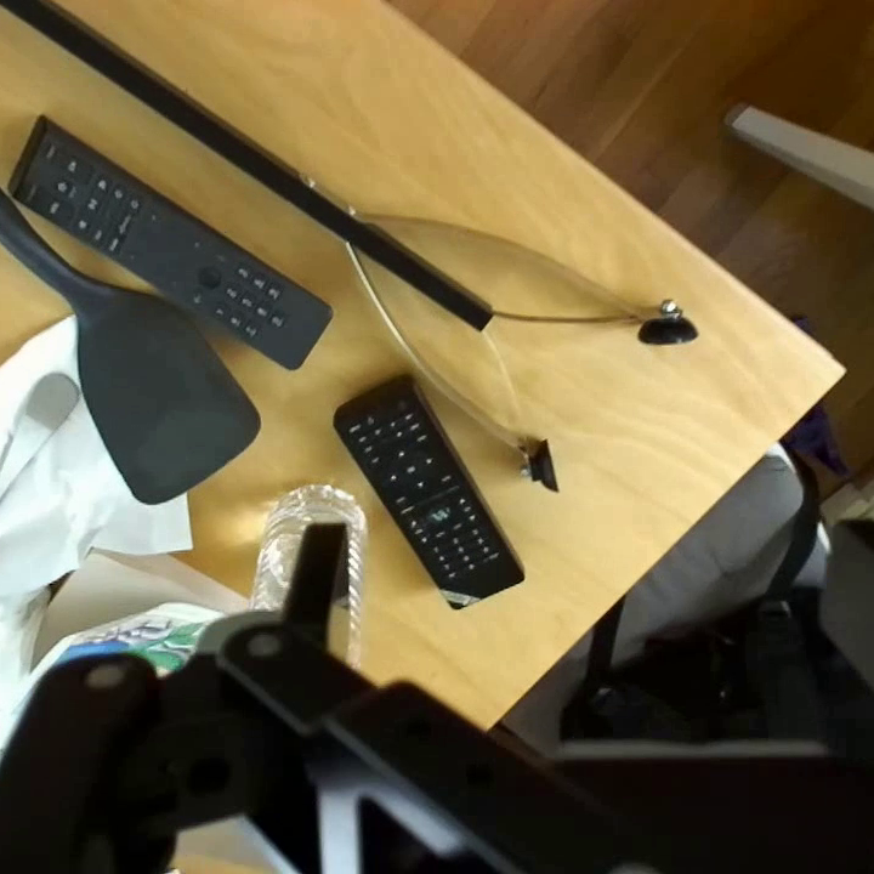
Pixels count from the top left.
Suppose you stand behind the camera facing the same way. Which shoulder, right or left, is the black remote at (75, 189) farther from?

right

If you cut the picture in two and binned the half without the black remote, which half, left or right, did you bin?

right

